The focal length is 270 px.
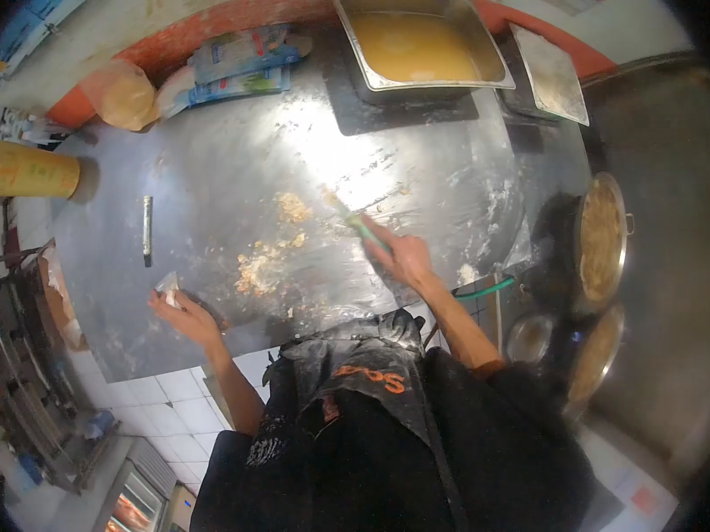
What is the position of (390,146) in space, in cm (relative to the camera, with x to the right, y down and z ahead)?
(7.5, -24.4, 51.6)

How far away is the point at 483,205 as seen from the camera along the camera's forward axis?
23.06 inches

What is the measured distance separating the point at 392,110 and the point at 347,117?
0.336ft

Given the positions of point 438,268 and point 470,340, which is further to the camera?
point 438,268

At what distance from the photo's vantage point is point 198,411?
1457 mm

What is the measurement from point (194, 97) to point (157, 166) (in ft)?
0.534

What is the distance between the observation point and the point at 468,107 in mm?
551

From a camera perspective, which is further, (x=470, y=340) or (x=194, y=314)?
(x=194, y=314)

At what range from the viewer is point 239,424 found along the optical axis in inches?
14.89

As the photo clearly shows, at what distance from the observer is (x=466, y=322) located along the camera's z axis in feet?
1.329

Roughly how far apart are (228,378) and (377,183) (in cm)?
46.3

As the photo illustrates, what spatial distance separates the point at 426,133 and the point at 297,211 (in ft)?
1.081

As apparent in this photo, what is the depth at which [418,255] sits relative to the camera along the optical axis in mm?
476

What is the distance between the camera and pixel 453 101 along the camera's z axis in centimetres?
53.7

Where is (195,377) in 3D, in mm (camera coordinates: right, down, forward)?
(-980, 694, 1369)

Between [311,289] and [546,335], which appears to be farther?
[546,335]

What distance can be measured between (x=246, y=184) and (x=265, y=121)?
5.36 inches

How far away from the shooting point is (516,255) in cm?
61.6

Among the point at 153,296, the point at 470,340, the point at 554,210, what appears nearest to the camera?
the point at 470,340

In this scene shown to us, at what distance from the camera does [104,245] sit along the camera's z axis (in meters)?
0.424

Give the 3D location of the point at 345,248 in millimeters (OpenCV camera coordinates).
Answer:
(-18, -34, 528)

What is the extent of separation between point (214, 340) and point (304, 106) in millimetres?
488

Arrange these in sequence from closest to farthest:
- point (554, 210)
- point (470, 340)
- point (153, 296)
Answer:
point (470, 340)
point (153, 296)
point (554, 210)
